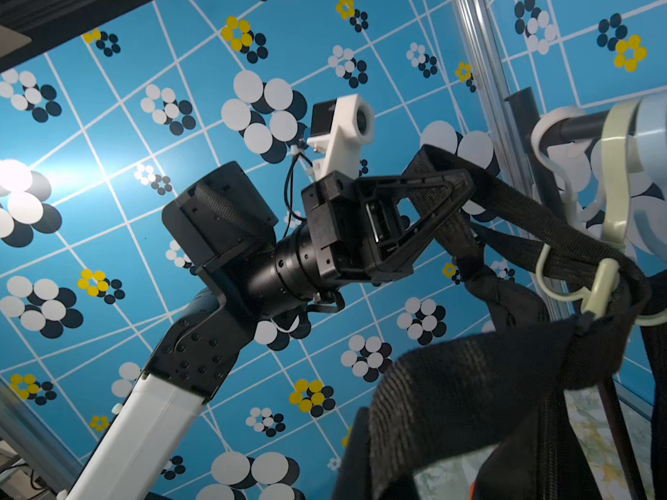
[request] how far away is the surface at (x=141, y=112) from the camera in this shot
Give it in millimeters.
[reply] About 553 mm.
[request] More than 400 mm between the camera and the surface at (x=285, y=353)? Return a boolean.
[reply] True
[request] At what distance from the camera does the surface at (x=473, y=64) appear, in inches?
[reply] Close to 22.0 in.
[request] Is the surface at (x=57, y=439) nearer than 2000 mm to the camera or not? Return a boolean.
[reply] True
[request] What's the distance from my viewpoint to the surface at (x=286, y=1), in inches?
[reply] 20.9 in.
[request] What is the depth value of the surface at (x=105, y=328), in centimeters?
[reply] Its depth is about 62.6 cm.
